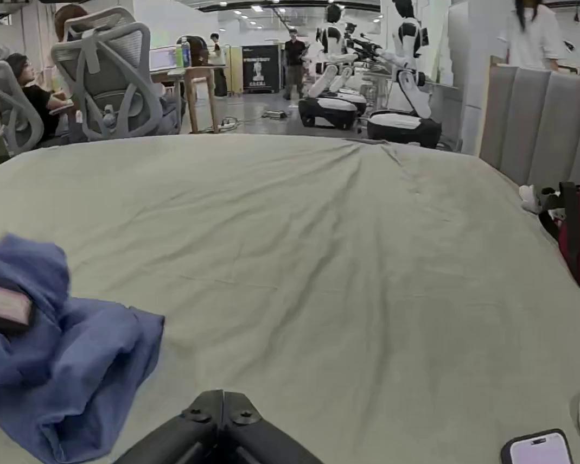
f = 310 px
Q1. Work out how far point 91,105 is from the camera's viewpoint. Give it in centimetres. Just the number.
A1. 123

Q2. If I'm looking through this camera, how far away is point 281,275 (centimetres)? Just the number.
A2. 37

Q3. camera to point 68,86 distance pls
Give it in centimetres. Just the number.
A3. 115

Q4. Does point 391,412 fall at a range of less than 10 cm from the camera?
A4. No.

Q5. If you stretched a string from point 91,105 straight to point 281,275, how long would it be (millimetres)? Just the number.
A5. 1452

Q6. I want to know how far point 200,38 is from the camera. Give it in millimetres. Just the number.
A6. 1928

